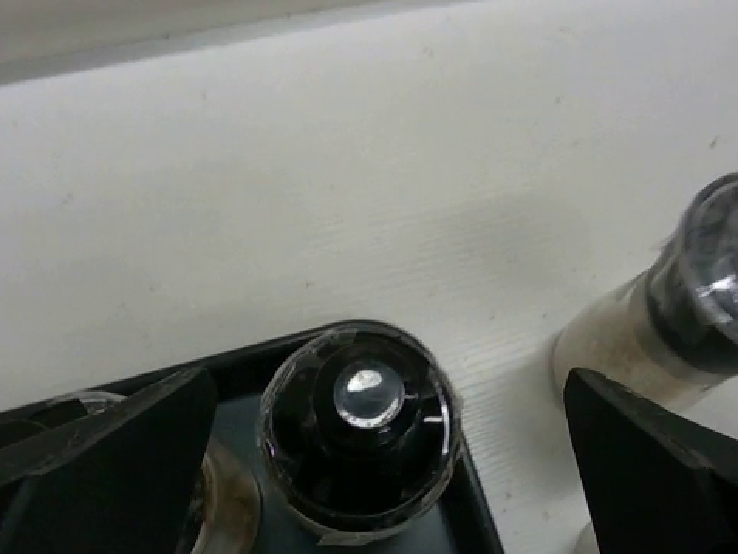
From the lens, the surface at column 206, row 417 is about 149 millimetres away.
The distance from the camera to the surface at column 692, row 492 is 78 millimetres.
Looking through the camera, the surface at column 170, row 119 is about 344 millimetres away.
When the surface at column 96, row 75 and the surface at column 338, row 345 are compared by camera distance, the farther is the surface at column 96, row 75.
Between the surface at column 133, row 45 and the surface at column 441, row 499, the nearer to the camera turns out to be the surface at column 441, row 499.
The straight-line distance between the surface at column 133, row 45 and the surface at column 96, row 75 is 28 millimetres.
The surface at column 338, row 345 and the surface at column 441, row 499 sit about 124 millimetres from each other.
